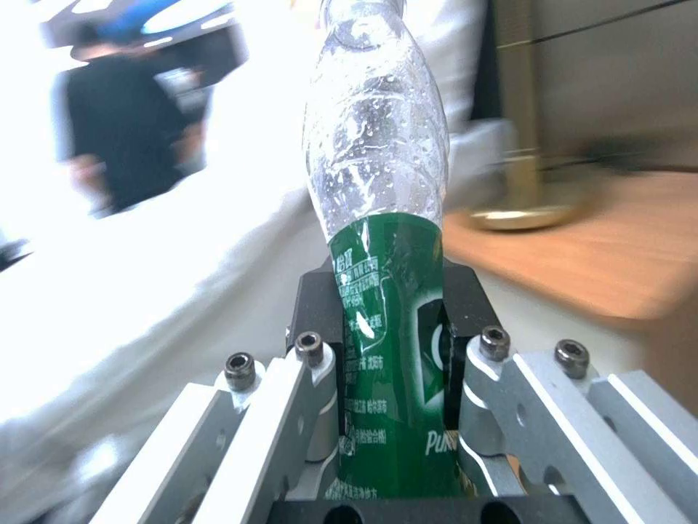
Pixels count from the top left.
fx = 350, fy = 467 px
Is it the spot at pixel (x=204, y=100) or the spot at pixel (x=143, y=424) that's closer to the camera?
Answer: The spot at pixel (x=204, y=100)
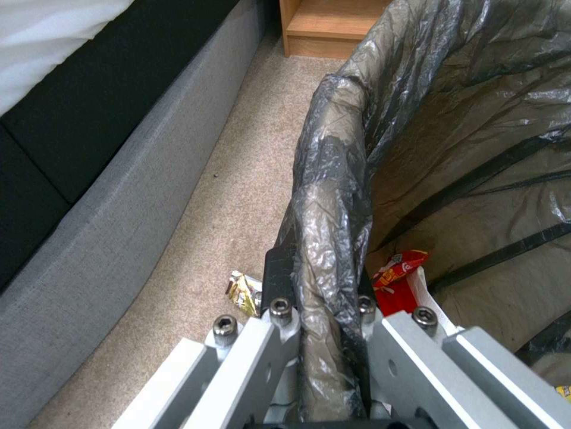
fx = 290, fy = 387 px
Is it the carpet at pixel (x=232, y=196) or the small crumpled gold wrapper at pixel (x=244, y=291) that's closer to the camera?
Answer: The small crumpled gold wrapper
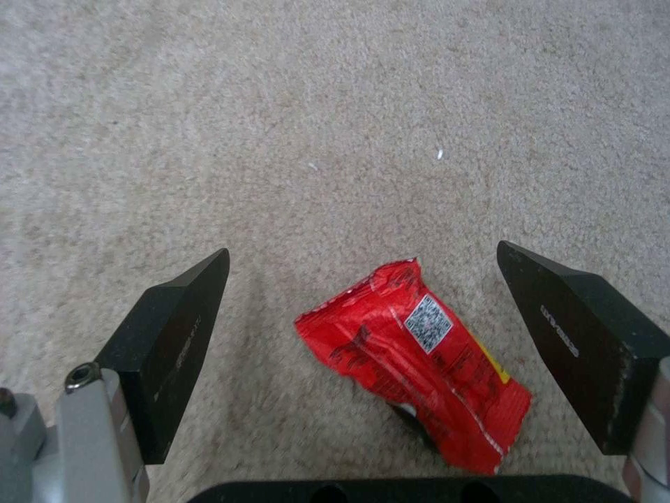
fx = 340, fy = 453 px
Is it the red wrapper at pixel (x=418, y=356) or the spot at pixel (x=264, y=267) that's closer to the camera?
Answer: The red wrapper at pixel (x=418, y=356)
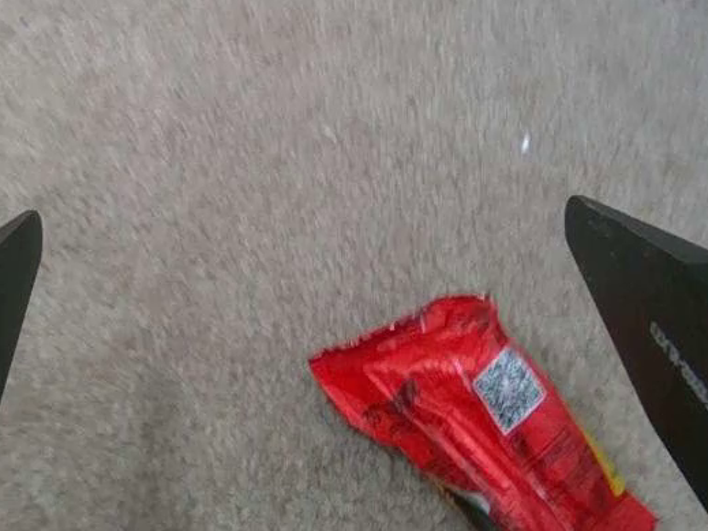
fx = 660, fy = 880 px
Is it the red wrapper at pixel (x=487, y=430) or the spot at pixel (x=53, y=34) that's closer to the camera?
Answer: The red wrapper at pixel (x=487, y=430)
